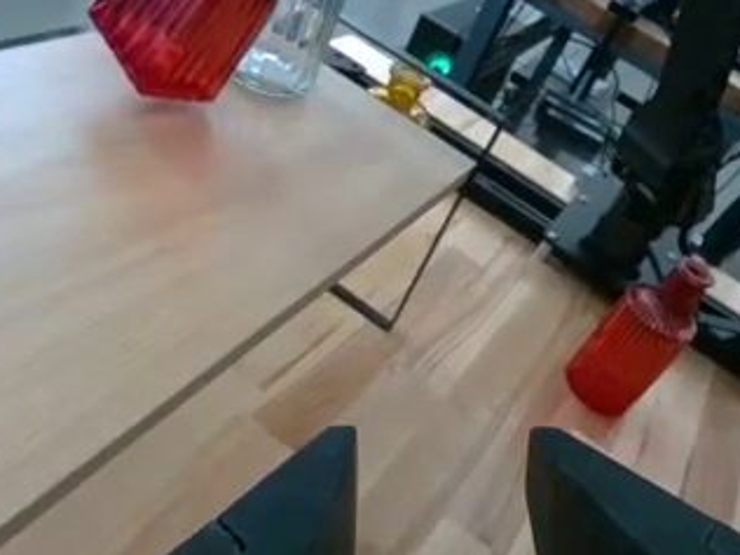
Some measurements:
The true width of the small red vase at (638,343) is 53 mm.
Along its longest axis, the small red vase at (638,343) measures 134 mm.
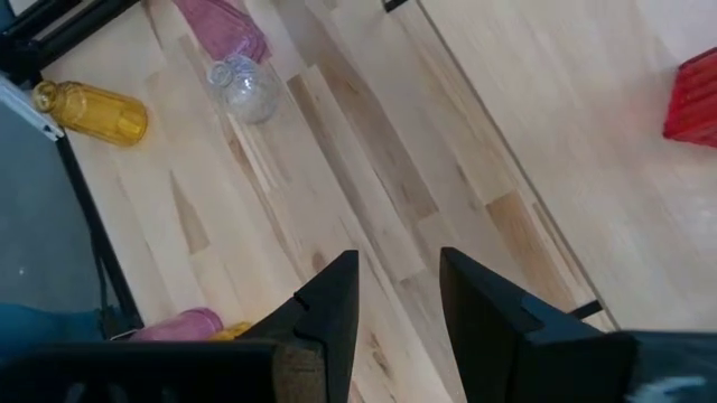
The true width of the yellow vase at (93,111) is 55 mm.
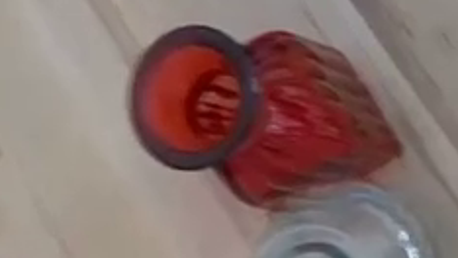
The true width of the red vase at (257,110) is 53 mm.
